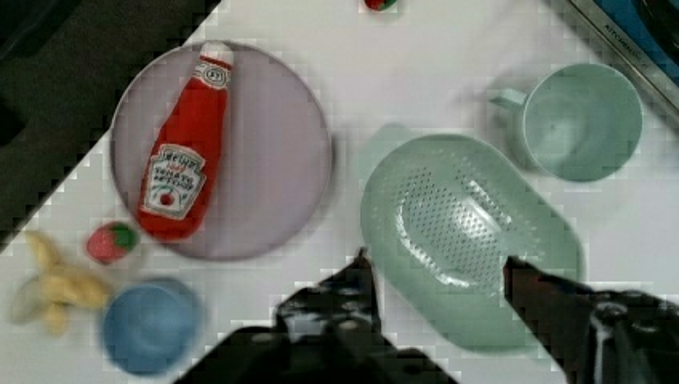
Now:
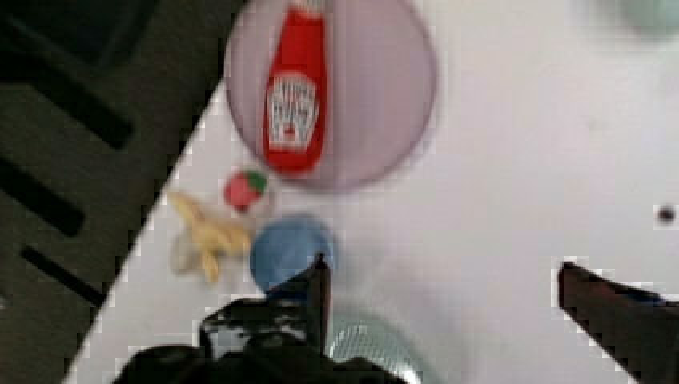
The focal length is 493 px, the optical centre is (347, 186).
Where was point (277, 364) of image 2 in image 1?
on the gripper
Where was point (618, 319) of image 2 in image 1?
on the gripper
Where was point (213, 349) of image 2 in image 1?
on the gripper
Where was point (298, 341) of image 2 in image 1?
on the gripper
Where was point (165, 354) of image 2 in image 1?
on the gripper
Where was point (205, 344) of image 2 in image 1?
on the gripper
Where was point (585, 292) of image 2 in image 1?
on the gripper
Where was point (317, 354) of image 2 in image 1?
on the gripper
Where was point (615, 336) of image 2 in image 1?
on the gripper
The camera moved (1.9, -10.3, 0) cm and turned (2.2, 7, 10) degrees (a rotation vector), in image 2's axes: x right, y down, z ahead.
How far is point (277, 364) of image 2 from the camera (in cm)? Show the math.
Same point in image 1: it moves with the camera, so can't triangulate
Depth by eye: about 9.6 cm
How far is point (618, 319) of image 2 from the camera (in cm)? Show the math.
Same point in image 1: it moves with the camera, so can't triangulate
Depth by eye: about 13.7 cm
